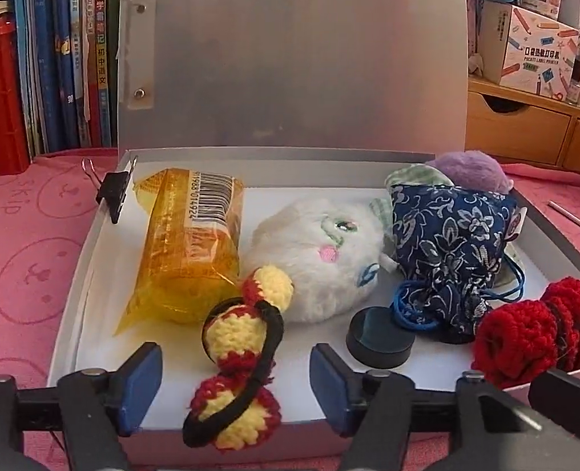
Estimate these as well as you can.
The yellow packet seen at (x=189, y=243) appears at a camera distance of 186 millimetres.
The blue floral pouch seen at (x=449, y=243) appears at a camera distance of 218 millimetres.
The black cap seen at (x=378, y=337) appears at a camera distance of 197 millimetres.
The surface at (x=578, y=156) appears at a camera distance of 472 millimetres.
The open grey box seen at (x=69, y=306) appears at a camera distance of 164 millimetres.
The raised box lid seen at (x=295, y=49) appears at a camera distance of 346 millimetres.
